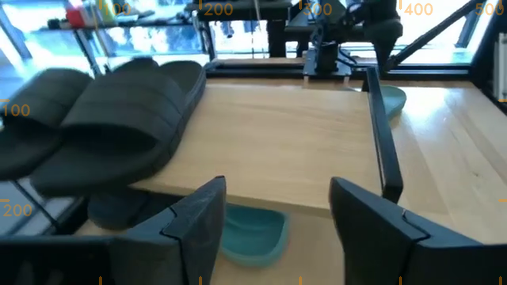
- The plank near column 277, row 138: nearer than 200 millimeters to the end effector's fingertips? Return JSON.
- {"estimate": true}
